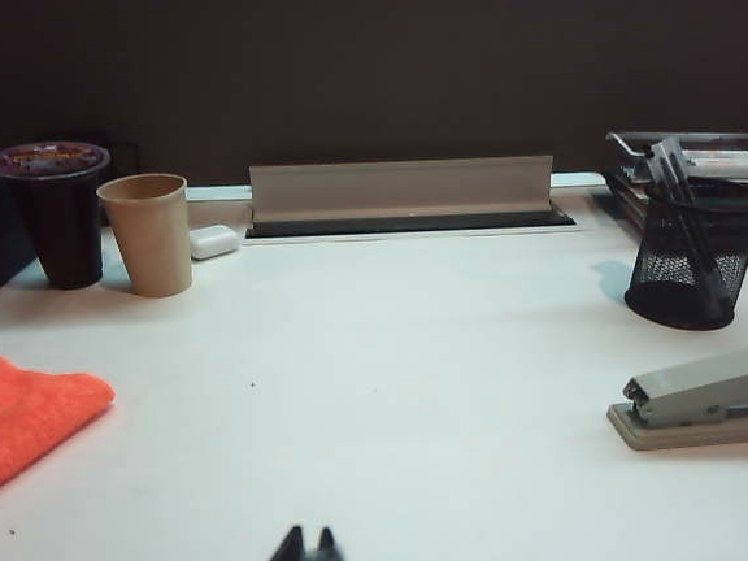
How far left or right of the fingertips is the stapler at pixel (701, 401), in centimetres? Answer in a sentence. The sideways correction needed to align the end effector with the stapler at pixel (701, 401) is 20.3 cm right.
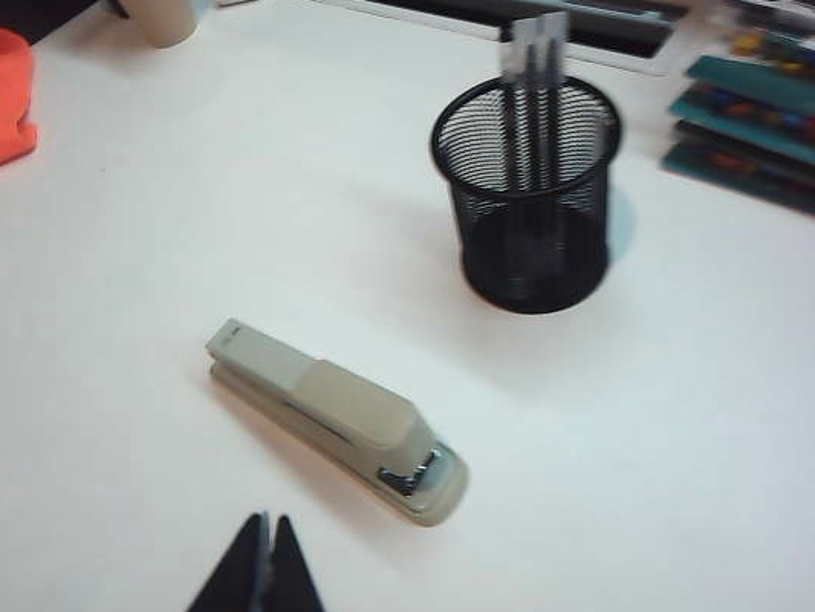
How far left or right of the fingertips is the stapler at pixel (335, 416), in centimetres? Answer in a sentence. The sideways correction needed to align the end effector with the stapler at pixel (335, 416) is 0.6 cm right.
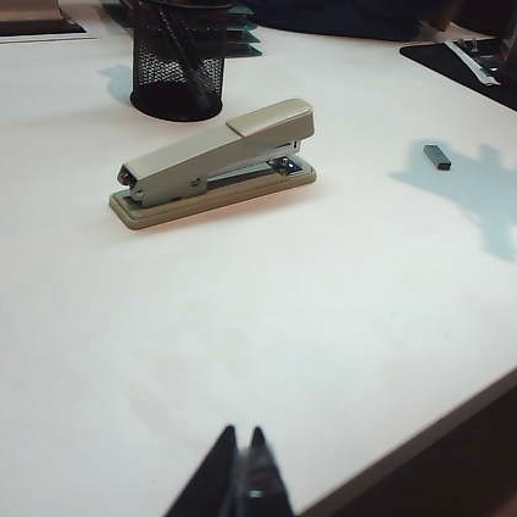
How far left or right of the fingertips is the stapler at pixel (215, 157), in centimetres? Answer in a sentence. The sideways correction needed to align the end effector with the stapler at pixel (215, 157) is 4.8 cm left.
